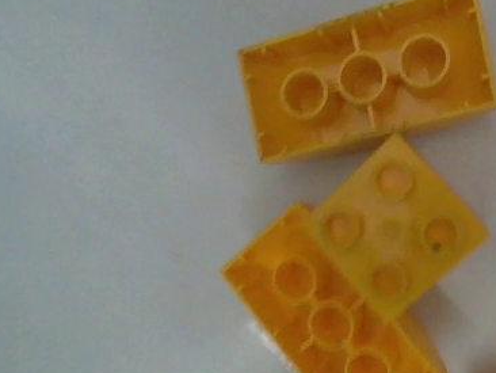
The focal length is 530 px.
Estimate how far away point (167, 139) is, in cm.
17.6
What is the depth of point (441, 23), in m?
0.13
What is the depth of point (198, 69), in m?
0.17
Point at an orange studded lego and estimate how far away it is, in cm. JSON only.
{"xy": [374, 370], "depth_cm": 14.5}
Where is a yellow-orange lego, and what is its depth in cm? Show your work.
Location: (355, 79)
Edges: (252, 112), (486, 41)
Size in the image = √((486 − 252)² + (112 − 41)²) = 245 px
Physical size ≈ 6.2 cm
Distance = focal length × physical size ÷ size in the image = 530 × 6.2 ÷ 245 = 13.4 cm
